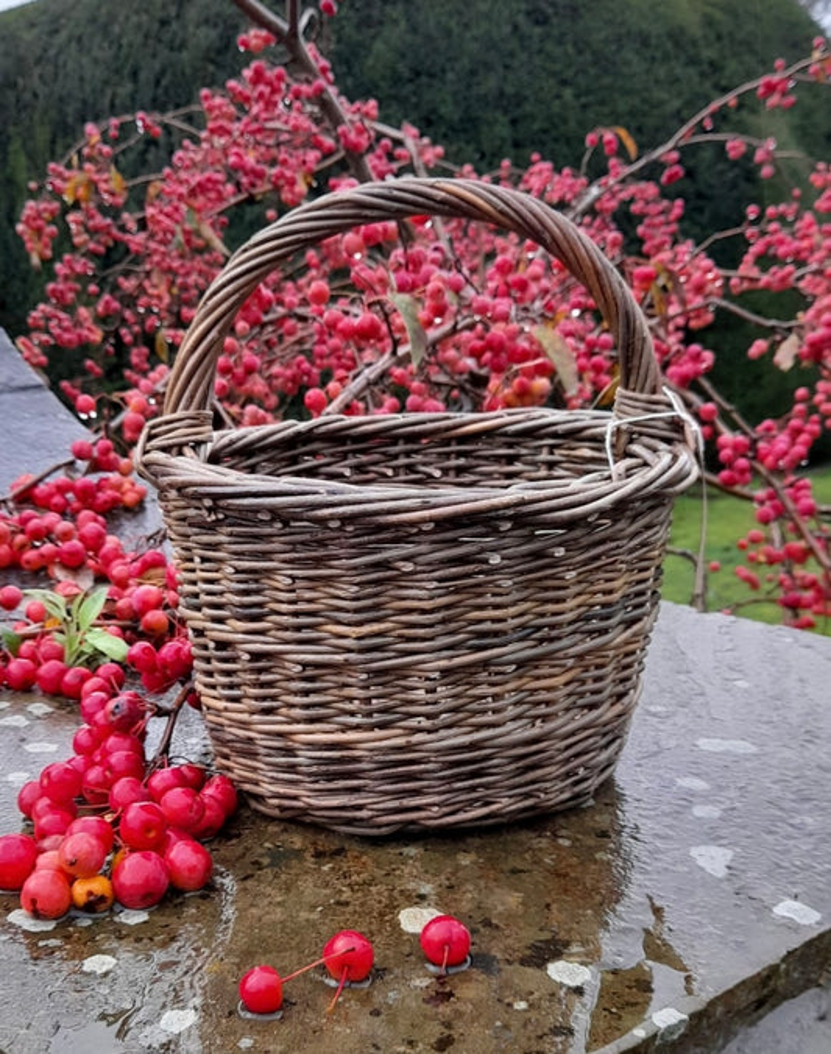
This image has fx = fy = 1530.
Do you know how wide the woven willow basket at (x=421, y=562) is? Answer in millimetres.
I'd say 312 mm.
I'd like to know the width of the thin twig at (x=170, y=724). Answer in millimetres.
About 4 mm across.
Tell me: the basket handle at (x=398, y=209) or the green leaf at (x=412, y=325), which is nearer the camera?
The basket handle is nearer the lens.
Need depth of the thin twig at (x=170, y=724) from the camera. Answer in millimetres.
It's about 783 mm away.
